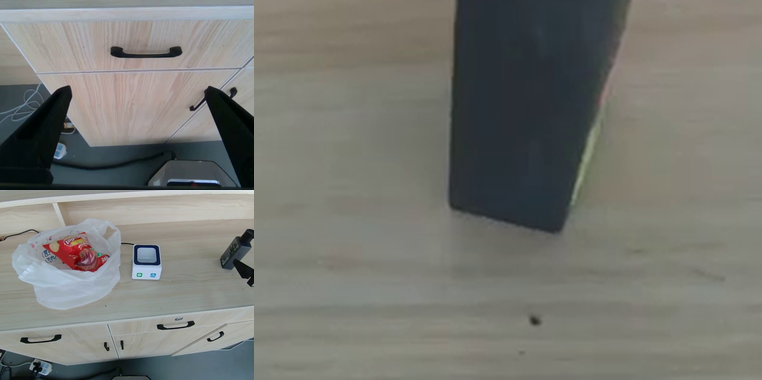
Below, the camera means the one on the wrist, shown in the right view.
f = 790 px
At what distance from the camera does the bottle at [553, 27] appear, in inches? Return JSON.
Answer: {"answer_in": 6.4}
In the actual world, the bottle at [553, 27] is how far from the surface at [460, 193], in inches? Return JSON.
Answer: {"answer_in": 2.6}
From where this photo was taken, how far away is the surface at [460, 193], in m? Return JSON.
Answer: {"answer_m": 0.215}
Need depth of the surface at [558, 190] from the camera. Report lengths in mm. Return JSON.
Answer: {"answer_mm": 207}
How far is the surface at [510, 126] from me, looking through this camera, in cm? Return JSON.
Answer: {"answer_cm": 19.0}
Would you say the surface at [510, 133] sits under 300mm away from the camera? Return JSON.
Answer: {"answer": true}
